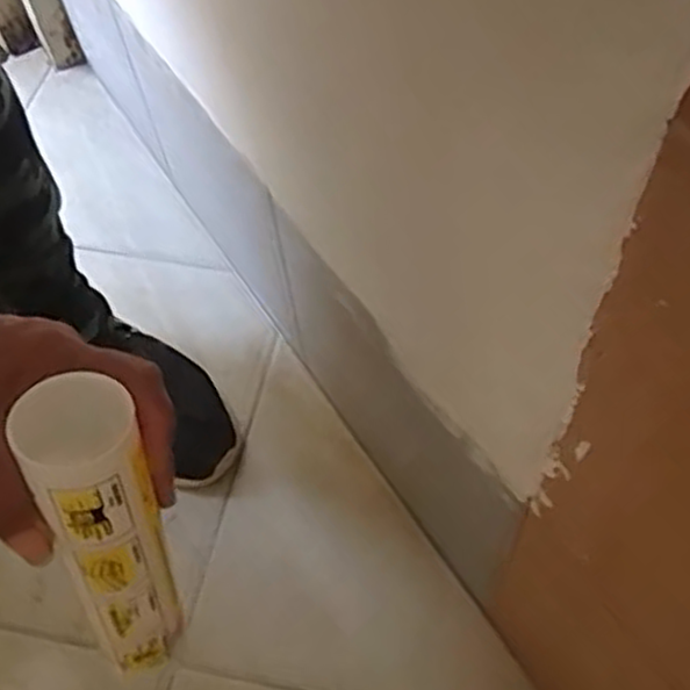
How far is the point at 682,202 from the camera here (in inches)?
9.15

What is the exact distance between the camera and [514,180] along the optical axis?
1.028 ft

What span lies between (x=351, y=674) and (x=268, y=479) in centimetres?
21.0

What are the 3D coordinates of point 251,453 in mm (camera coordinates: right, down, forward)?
(-97, 113, 867)

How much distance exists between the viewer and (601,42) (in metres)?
0.23

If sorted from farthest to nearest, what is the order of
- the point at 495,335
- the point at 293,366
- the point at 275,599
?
the point at 293,366
the point at 275,599
the point at 495,335

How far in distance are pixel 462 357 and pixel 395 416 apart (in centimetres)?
20.1

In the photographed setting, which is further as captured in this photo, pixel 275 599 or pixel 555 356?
pixel 275 599

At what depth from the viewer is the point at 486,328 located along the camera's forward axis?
0.40m

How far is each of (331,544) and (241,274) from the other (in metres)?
0.33

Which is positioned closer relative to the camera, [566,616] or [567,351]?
[567,351]

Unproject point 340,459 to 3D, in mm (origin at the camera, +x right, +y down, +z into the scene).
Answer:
(-4, 118, 856)

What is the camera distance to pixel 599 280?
29.4 centimetres

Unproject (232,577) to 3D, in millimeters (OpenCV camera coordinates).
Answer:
(-107, 223, 799)

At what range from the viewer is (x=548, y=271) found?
32.5 centimetres

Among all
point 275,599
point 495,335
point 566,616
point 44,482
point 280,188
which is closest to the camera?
point 44,482

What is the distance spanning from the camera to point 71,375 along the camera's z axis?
0.36m

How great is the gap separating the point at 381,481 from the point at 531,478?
1.261 ft

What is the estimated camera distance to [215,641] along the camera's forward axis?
29.86 inches

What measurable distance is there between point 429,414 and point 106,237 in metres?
0.65

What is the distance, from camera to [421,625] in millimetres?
761

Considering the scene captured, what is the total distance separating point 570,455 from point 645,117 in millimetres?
207

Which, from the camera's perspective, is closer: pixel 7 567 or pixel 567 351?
pixel 567 351
